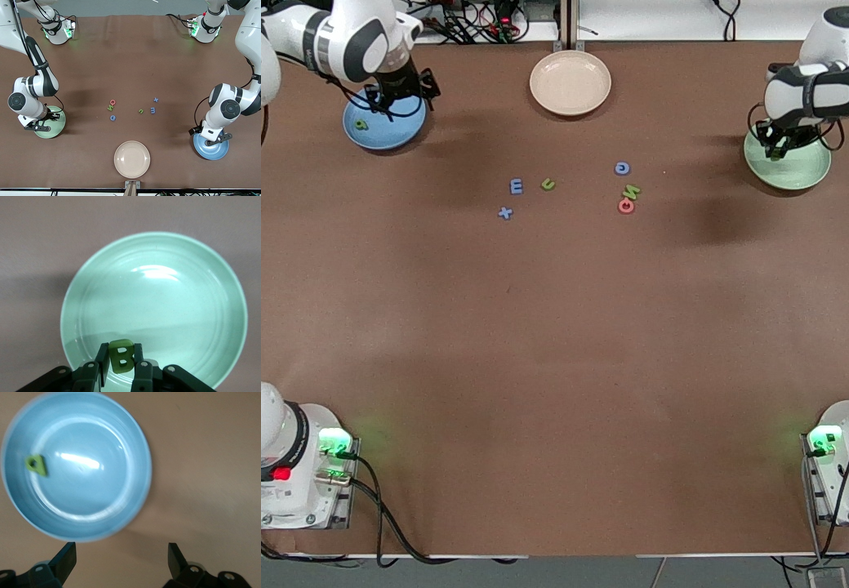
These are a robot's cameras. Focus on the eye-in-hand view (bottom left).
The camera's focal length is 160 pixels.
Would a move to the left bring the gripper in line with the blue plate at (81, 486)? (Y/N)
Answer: Y
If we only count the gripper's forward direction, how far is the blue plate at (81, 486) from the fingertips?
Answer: Close to 2.9 in.
